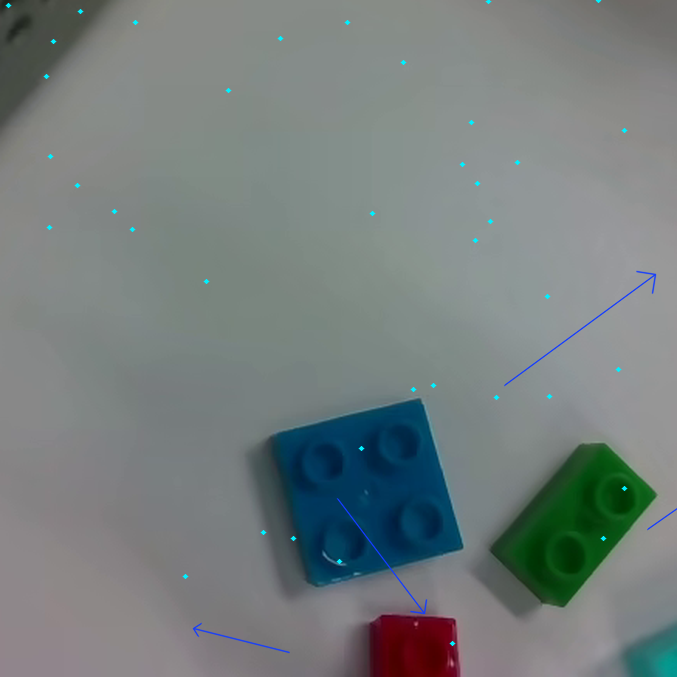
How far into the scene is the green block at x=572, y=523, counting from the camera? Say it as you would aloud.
Eight inches
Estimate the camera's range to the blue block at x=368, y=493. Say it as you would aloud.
Seven inches
